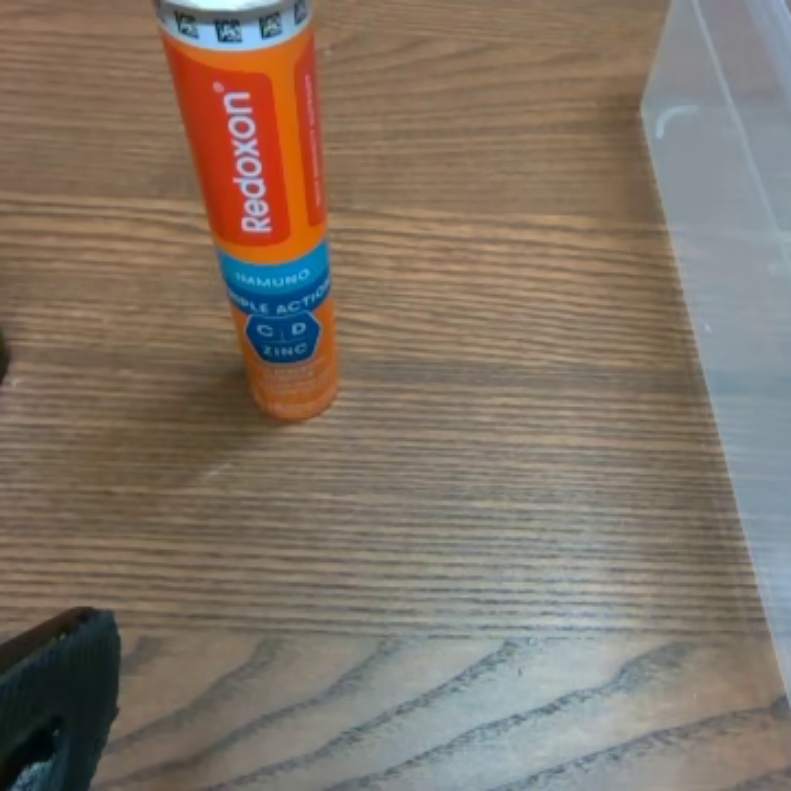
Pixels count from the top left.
- the orange Redoxon tube lateral side: Left
- range to the orange Redoxon tube: 4.7 inches
